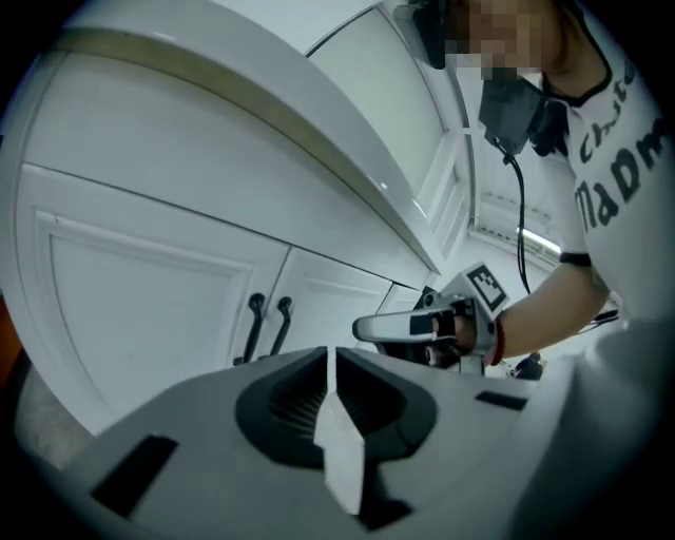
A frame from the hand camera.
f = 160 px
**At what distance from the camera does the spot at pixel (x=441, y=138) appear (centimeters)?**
137 centimetres

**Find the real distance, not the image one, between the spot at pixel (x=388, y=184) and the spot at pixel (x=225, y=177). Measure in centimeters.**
16 centimetres

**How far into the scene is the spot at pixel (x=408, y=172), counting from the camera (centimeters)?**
125 centimetres

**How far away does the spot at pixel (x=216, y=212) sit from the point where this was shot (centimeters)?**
11 centimetres

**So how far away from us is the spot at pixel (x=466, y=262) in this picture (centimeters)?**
308 centimetres

